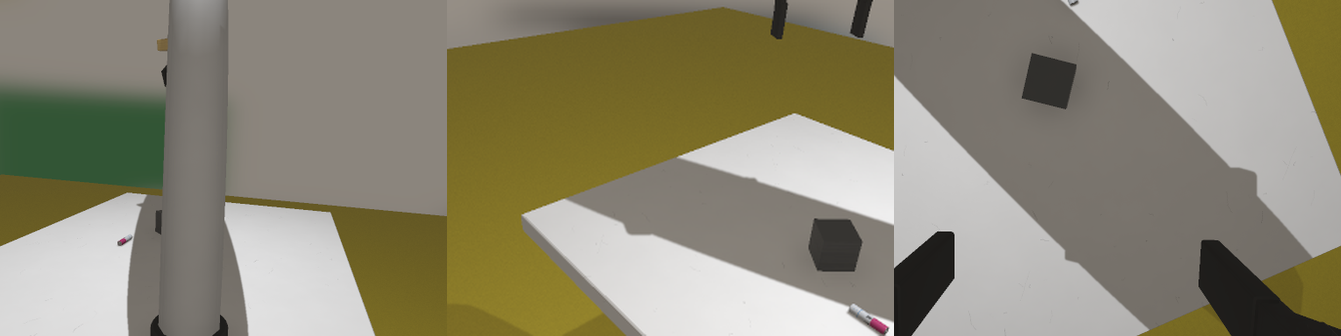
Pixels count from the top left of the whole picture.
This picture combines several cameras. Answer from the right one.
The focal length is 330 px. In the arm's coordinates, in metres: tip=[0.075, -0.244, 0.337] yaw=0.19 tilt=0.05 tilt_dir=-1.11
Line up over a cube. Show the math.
Cube: pixel (1049, 81)
Spot straight below the gripper: (1076, 147)
Offset right in the picture ~ -0.030 m
Offset up in the picture ~ 0.075 m
Picture right, in the arm's axes = (cos(yaw), sin(yaw)) = (cos(0.19), sin(0.19)) = (0.982, 0.189)
Picture up, in the arm's axes = (-sin(yaw), cos(yaw)) = (-0.189, 0.982)
Move = offset right * picture right + offset up * picture up = -0.030 * (0.982, 0.189) + 0.075 * (-0.189, 0.982) = (-0.044, 0.068) m
Target = tip + move = (0.075, -0.244) + (-0.044, 0.068) = (0.031, -0.176) m
Length of the move = sqrt((-0.044)**2 + 0.068**2) = 0.081 m
Lined up already (within 0.02 m)? 0.081 >= 0.02, so no
